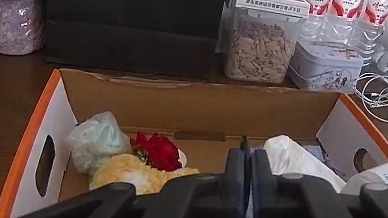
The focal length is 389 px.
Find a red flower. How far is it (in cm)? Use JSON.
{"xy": [160, 150], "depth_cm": 31.5}
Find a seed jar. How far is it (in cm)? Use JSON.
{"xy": [259, 49], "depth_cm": 57.4}
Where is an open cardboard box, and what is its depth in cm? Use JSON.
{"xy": [64, 101], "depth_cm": 36.2}
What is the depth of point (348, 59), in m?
0.601
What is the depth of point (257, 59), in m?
0.580
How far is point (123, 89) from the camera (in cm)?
38.9
